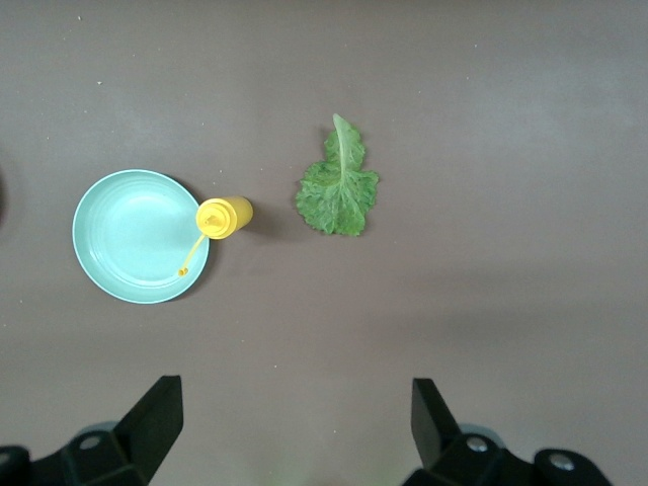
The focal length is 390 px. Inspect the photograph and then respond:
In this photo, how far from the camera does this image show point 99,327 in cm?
61.8

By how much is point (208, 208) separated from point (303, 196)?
0.177 meters

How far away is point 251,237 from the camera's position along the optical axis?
0.600 m

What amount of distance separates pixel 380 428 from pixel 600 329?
15.62 inches

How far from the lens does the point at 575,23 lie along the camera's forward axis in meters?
0.561

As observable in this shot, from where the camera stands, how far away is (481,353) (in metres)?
0.636

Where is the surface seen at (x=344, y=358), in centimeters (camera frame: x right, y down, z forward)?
(2.9, 18.5, 63.4)

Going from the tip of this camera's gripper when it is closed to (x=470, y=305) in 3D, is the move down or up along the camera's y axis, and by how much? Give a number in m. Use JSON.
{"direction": "down", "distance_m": 0.037}

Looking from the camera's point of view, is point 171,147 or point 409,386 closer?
point 171,147

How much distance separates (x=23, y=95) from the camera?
22.05 inches

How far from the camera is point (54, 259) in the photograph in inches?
23.58

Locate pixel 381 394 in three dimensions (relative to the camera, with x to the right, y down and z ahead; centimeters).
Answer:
(9.0, 24.7, 64.4)

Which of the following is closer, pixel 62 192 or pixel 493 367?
pixel 62 192

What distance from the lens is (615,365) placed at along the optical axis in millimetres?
643

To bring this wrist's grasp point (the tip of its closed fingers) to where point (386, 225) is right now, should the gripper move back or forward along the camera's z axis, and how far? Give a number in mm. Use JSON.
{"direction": "forward", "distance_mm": 438}

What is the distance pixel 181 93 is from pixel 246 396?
481 millimetres

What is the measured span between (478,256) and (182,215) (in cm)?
45.7

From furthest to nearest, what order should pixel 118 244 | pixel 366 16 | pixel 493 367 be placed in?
1. pixel 493 367
2. pixel 118 244
3. pixel 366 16

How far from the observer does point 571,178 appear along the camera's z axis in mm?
595

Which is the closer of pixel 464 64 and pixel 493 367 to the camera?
pixel 464 64

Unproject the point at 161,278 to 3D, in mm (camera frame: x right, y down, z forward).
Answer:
(-253, 52, 599)

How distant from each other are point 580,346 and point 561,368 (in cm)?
4.7

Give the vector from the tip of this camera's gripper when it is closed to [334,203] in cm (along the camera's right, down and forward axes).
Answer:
(2.2, -12.2, 41.7)

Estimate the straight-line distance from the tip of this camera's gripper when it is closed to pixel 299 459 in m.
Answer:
0.585

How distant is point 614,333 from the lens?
63.5cm

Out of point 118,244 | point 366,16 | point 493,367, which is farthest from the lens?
point 493,367

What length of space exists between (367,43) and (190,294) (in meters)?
0.459
